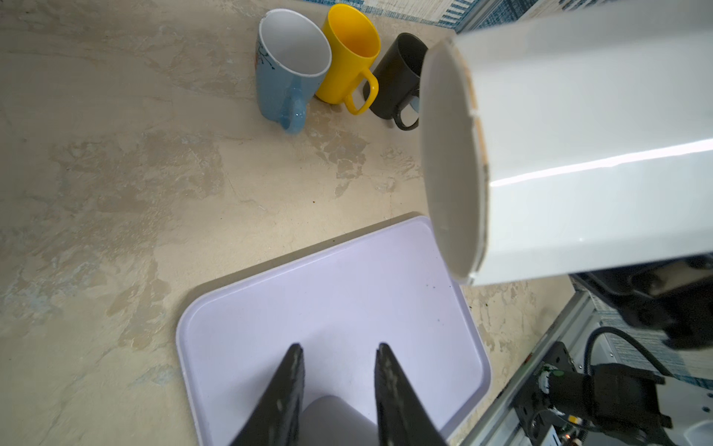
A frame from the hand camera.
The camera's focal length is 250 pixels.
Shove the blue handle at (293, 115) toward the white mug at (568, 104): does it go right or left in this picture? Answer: right
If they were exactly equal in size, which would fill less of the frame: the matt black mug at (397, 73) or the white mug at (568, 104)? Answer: the matt black mug
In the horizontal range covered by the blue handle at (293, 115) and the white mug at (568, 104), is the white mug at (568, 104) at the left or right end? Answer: right
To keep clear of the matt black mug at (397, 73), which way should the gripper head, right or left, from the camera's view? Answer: left
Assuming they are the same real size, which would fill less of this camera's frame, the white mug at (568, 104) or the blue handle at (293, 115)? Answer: the blue handle
